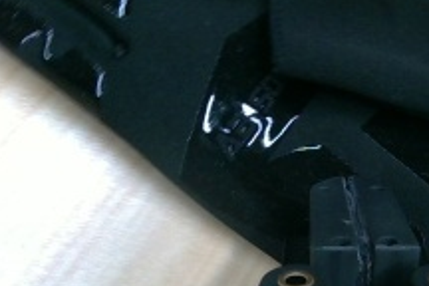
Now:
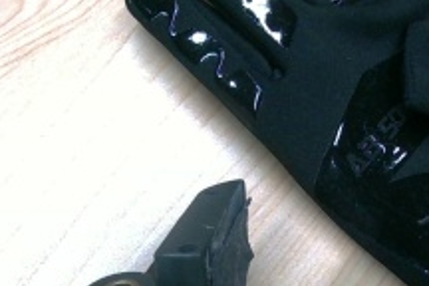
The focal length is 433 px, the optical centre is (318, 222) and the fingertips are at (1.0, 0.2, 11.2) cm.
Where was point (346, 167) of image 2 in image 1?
[216, 151]
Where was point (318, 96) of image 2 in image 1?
[174, 72]
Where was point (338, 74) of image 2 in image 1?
[195, 43]
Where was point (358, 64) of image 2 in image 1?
[218, 29]
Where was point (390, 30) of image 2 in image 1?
out of view
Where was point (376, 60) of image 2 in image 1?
[240, 22]
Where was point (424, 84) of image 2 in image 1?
[293, 46]
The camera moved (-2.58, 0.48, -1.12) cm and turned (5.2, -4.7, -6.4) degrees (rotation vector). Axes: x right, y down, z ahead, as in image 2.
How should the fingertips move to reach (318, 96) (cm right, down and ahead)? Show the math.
In image 1: (174, 72)
Lens distortion: small
Without the rotation = (174, 72) rotated by (-5.2, 4.7, 6.4) degrees = (230, 105)
Shift in x = 230 - 318 = -88 px
Pixels from centre = 230 - 318 = -88 px
Depth = (focal length · move right - pixels from centre · move ahead) / shift = (433 · (-2.58) - (-88) · (-1.12)) / (-88) = (-1117.14 - 98.56) / (-88) = -1215.7 / (-88) = 13.8 cm
Right of the camera = (x - centre x) · depth / focal length = (318 - 318) · 13.8 / 433 = 0.0 cm
Down from the camera = (y - centre y) · depth / focal length = (96 - 222) · 13.8 / 433 = -4.0 cm
From the fingertips = (right, down, depth) - fingertips = (0.0, -4.0, 13.8) - (1.0, 0.2, 11.2) = (-1.0, -4.2, 2.6) cm
Between the fingers? no
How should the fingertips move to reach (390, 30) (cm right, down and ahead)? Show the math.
In image 1: out of view, so can't triangulate
Depth by eye ≈ 13.7 cm
Right of the camera = (x - centre x) · depth / focal length = (390 - 318) · 13.7 / 433 = 2.3 cm
Down from the camera = (y - centre y) · depth / focal length = (30 - 222) · 13.7 / 433 = -6.1 cm
From the fingertips = (right, down, depth) - fingertips = (2.3, -6.1, 13.7) - (1.0, 0.2, 11.2) = (1.3, -6.3, 2.5) cm
Between the fingers? no
